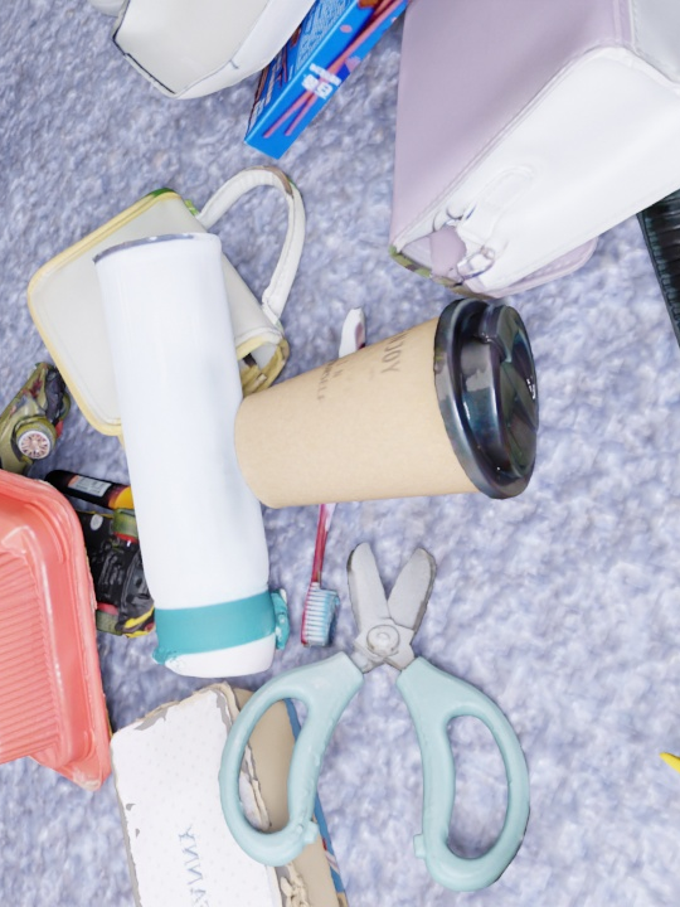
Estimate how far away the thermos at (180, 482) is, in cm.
59.7
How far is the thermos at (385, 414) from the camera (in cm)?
54.9
